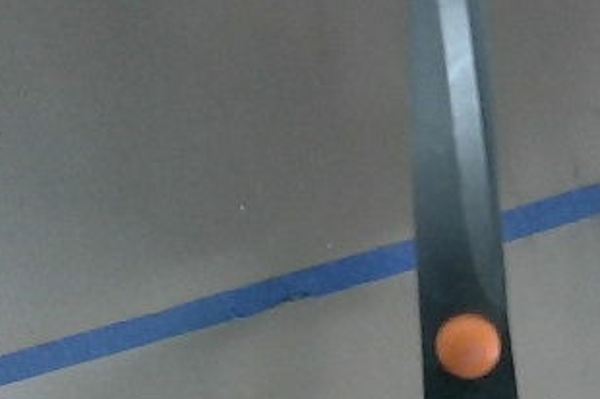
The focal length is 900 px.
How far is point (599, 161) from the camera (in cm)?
27.7
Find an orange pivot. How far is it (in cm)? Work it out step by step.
Pixel: (469, 341)
Edges: (436, 346), (500, 346)
Size in the image = 500 - 436 = 64 px
Actual size ≈ 1.0 cm
Depth = focal length × actual size / size in the image = 900 × 1.0 / 64 = 14.1 cm
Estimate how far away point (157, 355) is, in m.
0.29
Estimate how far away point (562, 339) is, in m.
0.29
